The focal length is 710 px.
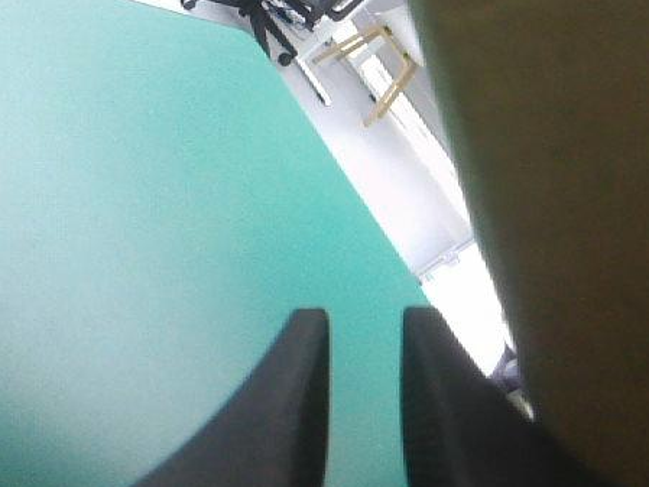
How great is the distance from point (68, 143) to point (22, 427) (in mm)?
211

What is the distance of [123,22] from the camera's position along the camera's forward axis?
2.167ft

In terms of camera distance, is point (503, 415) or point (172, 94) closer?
point (503, 415)

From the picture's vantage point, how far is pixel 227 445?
0.261 ft

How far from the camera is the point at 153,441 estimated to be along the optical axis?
41.4cm

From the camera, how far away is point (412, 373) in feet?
0.338

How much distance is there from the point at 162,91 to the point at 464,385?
59.7 centimetres

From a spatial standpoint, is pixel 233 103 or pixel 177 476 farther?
pixel 233 103

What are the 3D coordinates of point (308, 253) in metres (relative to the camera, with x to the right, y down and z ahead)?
(-0.015, 0.009, 0.674)

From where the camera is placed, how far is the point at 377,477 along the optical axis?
0.552 m

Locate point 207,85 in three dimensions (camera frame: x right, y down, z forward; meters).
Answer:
(-0.118, -0.159, 0.717)

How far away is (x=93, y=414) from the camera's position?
1.291 feet

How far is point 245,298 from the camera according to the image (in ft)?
1.817

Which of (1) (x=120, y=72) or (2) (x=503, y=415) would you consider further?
(1) (x=120, y=72)

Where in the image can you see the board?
[629, 148]

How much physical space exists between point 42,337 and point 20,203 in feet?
0.292

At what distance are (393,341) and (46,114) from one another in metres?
0.374

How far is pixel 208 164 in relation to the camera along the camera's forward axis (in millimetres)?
630
